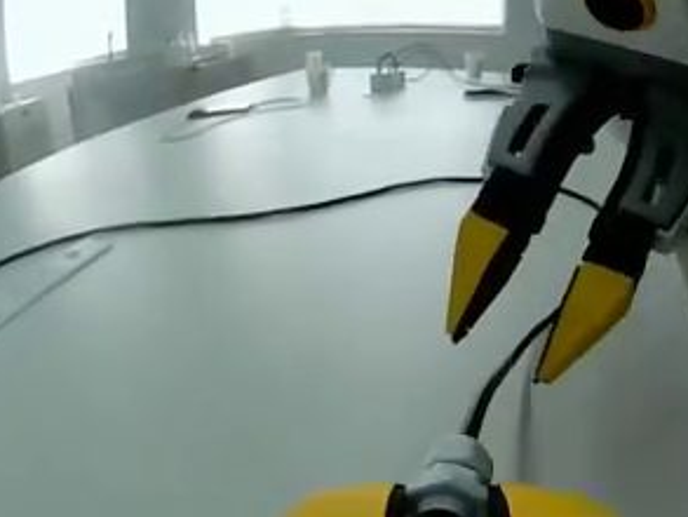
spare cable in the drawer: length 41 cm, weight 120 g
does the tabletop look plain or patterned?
the tabletop looks plain and smooth, with no printed pattern over it.
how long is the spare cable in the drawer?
41 cm
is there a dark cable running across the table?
yes, there is
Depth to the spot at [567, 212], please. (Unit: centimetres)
50.3 centimeters
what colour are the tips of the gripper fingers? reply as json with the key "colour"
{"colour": "yellow"}
